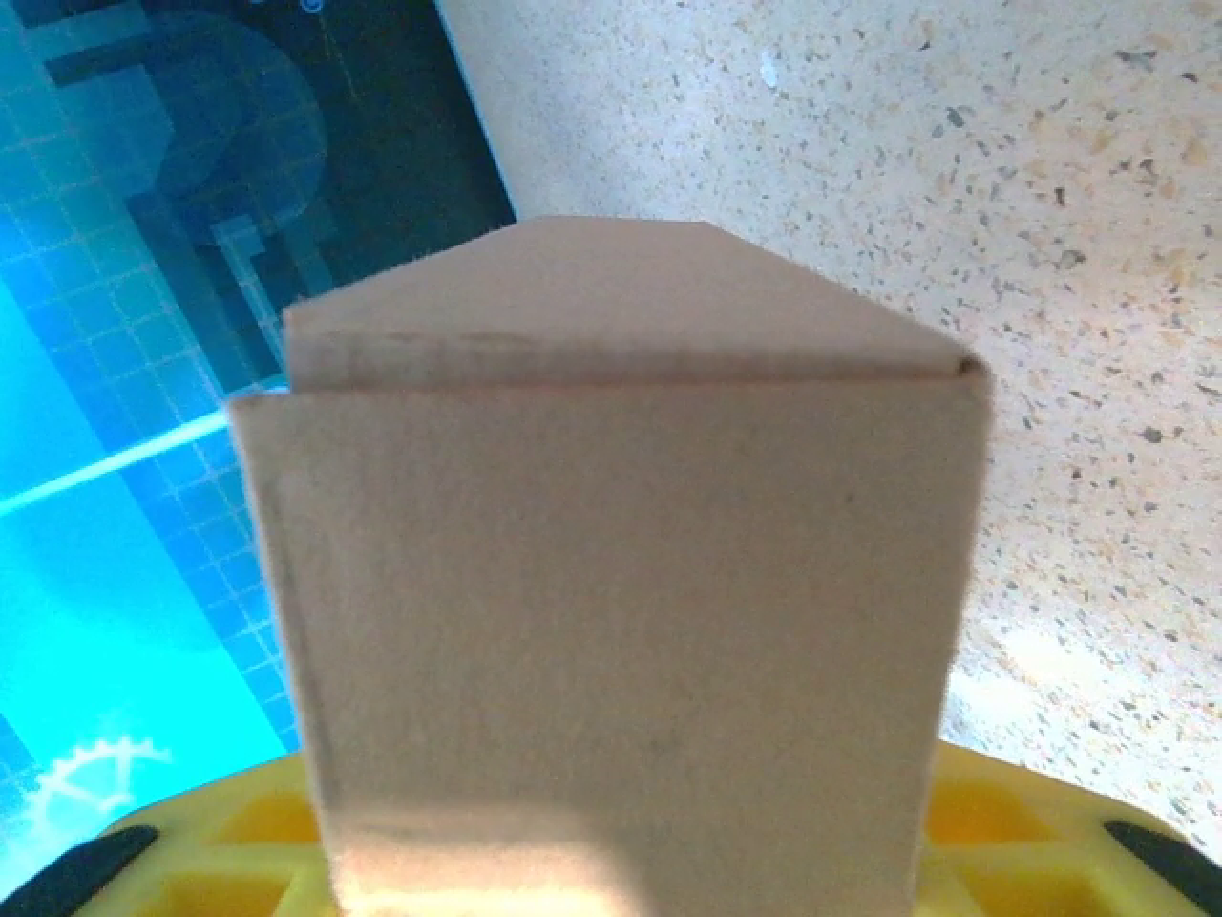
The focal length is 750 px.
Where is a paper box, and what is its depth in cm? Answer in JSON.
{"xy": [613, 491], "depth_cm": 4.3}
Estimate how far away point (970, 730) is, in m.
0.253
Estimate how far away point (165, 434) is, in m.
0.657
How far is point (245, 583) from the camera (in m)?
0.702
